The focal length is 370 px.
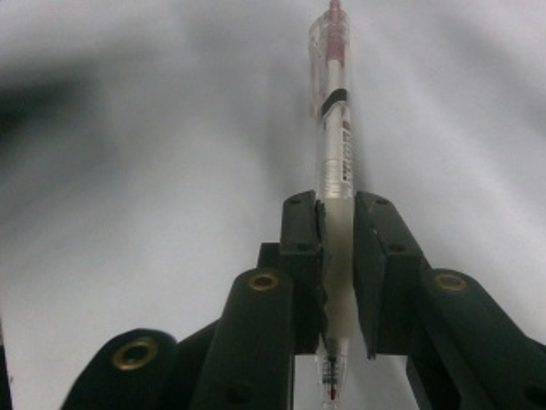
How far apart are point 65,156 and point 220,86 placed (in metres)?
0.073

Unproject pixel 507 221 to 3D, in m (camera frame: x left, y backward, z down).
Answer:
(-0.089, -0.134, 0.006)

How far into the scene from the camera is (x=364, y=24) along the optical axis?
7.25 inches

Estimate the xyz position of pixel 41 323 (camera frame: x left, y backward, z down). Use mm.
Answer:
(80, -133, 41)

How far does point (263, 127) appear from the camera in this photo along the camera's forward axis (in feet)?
0.529

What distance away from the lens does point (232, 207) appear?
0.146 meters

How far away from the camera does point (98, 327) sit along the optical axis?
13.1 cm

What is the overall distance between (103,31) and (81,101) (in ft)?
0.150

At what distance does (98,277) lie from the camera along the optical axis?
0.138 m

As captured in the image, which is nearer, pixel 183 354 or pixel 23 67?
pixel 183 354

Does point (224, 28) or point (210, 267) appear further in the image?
point (224, 28)

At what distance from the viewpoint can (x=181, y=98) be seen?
172mm

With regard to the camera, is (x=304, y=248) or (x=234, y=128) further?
(x=234, y=128)

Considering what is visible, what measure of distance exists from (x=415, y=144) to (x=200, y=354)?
0.124m

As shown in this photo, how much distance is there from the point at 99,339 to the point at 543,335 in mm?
149

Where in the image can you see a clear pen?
(335,128)

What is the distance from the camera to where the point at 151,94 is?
174mm

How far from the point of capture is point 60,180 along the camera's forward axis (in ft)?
0.519
